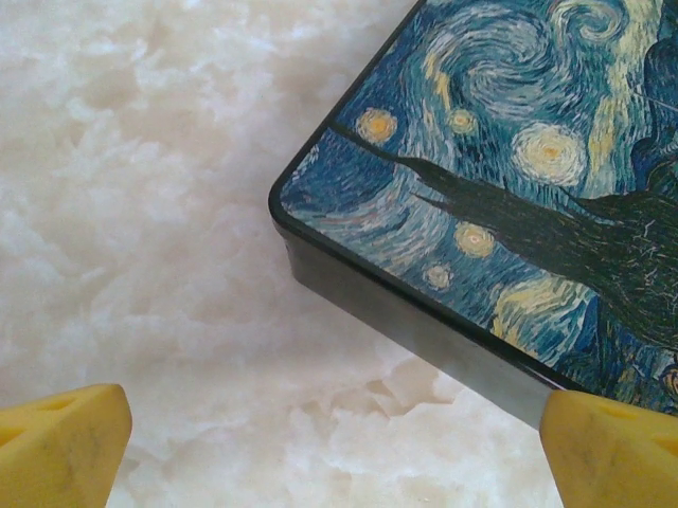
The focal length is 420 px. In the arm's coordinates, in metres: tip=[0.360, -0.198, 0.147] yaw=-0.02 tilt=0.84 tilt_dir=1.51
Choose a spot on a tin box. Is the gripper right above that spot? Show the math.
Tin box: pixel (509, 212)
Going straight down, the gripper lands at: (322, 418)
Offset right in the picture: about 0.071 m
Offset up in the picture: about 0.075 m
Picture right, in the arm's axes = (cos(yaw), sin(yaw)) = (cos(-0.02), sin(-0.02)) = (1.000, -0.020)
Picture up, in the arm's axes = (-sin(yaw), cos(yaw)) = (0.020, 1.000)
Move = offset right * picture right + offset up * picture up = 0.071 * (1.000, -0.020) + 0.075 * (0.020, 1.000) = (0.072, 0.074) m
New position = tip + move = (0.360, -0.198) + (0.072, 0.074) = (0.432, -0.124) m
Length of the move = sqrt(0.072^2 + 0.074^2) = 0.103 m
Lined up (within 0.02 m)? 0.103 >= 0.02, so no
